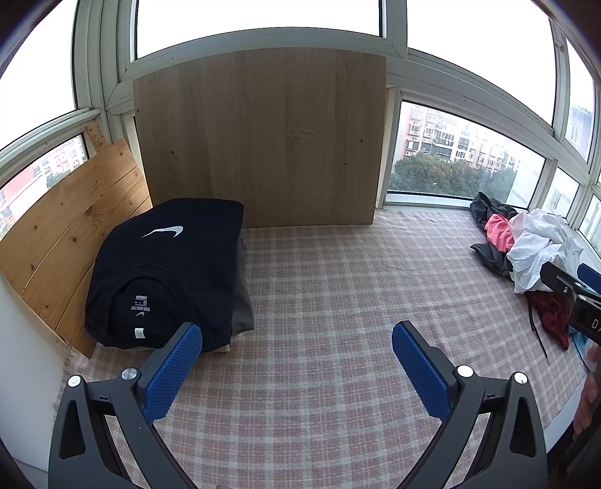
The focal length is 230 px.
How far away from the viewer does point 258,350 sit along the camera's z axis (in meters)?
0.317

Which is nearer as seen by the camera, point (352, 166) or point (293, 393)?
point (293, 393)

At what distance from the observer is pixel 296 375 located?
0.290m

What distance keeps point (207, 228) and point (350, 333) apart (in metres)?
0.278

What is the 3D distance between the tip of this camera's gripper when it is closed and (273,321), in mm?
240

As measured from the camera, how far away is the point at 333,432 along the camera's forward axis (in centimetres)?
22.5

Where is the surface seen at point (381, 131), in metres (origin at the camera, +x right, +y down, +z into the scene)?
(0.180, -0.263, 0.422)

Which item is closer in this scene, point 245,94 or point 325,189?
point 245,94

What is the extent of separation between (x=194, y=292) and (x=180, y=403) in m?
0.166

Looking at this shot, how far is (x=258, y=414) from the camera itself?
0.245 meters

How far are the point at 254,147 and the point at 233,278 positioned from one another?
0.282 metres

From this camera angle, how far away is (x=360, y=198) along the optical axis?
20.22 inches

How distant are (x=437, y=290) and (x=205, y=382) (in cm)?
43.8

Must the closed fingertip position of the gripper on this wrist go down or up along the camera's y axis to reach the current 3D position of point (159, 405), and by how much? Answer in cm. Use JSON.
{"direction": "down", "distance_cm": 2.0}

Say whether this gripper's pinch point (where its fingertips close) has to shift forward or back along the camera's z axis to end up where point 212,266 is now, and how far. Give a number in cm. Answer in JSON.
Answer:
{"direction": "forward", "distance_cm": 17.2}

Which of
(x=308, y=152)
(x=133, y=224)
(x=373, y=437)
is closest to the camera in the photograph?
(x=373, y=437)

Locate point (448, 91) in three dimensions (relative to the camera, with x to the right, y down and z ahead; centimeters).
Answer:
(36.9, -39.5, 36.4)

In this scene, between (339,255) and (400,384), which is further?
(339,255)

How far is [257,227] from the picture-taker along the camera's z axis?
0.543 metres

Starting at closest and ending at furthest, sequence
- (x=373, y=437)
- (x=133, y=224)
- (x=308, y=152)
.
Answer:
1. (x=373, y=437)
2. (x=133, y=224)
3. (x=308, y=152)

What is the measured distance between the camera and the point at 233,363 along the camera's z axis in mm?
300

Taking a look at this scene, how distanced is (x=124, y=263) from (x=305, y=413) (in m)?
0.337

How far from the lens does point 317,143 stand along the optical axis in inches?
17.19

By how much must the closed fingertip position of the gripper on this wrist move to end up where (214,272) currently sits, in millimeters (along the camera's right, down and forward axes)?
(-112, -11, 168)

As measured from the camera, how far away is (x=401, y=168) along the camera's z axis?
59.4 centimetres

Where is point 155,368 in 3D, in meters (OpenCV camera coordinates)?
(-0.053, 0.043, 0.067)

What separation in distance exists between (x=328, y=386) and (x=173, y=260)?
0.278m
